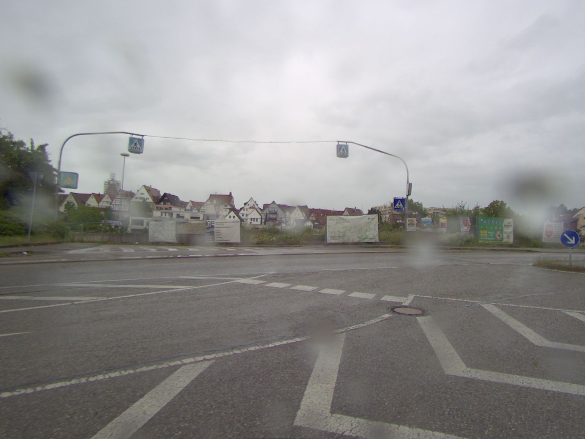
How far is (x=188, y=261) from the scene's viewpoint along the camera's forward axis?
36.7 ft

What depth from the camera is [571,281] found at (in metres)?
9.45

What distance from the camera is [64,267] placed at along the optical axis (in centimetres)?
983

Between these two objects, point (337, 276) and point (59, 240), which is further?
point (59, 240)

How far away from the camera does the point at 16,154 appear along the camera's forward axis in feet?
69.6

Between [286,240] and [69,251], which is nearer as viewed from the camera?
[69,251]

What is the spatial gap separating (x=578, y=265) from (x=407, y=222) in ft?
39.8

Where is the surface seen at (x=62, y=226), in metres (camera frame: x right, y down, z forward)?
(-12.51, 0.38, 19.23)

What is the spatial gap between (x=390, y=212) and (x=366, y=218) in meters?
1.74

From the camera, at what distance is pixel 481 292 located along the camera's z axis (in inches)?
304

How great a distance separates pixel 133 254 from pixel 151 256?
2.89 ft

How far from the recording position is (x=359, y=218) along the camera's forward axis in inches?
956

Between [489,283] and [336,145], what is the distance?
50.4ft

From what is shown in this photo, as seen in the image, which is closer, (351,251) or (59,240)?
(351,251)

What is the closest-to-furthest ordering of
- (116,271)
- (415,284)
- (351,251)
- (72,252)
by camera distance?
1. (415,284)
2. (116,271)
3. (72,252)
4. (351,251)

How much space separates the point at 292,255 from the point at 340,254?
2.29 metres

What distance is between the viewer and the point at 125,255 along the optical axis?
12221mm

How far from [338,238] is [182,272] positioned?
54.0 feet

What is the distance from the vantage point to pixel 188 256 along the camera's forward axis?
12.7 m

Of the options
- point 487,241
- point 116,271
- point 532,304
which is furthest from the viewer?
point 487,241

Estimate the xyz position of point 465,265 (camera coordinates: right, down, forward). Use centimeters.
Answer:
(572, 144, 1202)

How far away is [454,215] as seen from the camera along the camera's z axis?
86.8 feet

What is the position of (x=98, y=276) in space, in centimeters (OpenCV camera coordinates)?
(-462, 130, 843)
